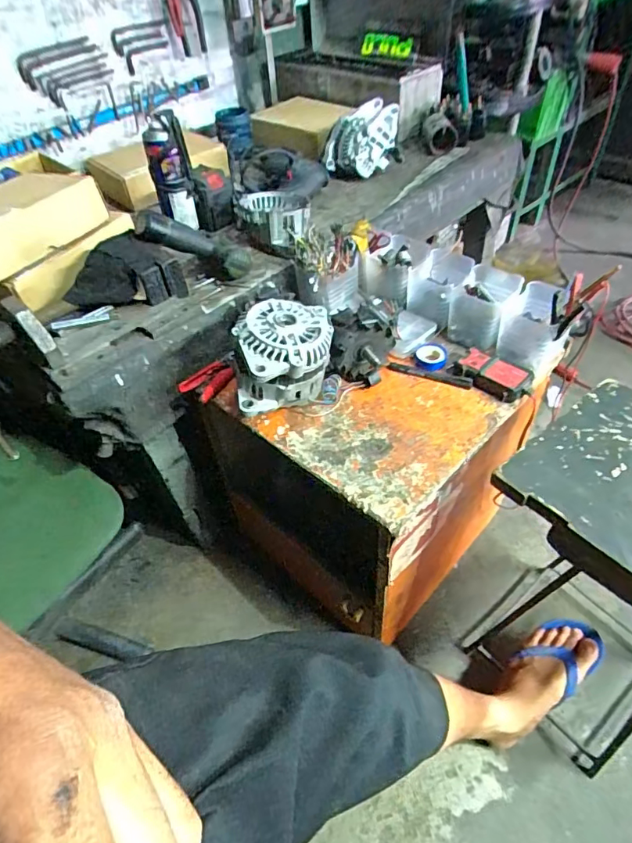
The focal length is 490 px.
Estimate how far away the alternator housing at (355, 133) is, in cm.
112.4
